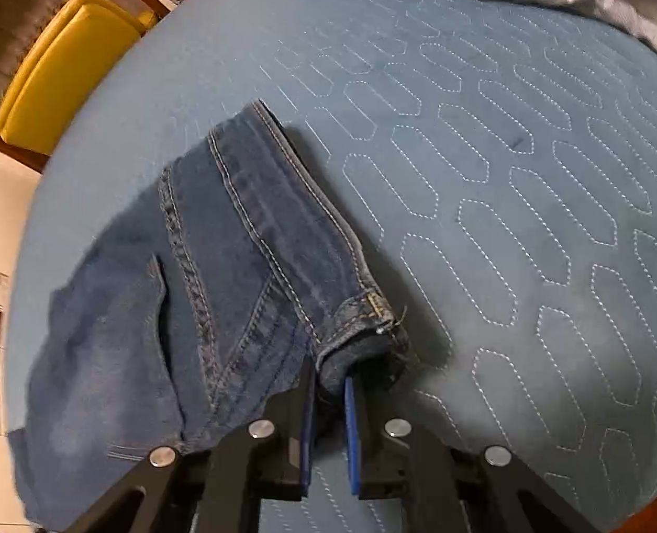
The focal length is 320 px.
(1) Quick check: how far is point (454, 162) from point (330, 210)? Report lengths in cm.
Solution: 7.1 centimeters
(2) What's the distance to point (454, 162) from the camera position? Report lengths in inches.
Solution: 6.0 inches
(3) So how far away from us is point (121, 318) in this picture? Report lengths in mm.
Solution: 208 millimeters
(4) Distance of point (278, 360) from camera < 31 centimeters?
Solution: Yep
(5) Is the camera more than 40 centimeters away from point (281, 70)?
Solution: Nope
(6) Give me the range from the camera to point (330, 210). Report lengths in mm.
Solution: 144 millimeters
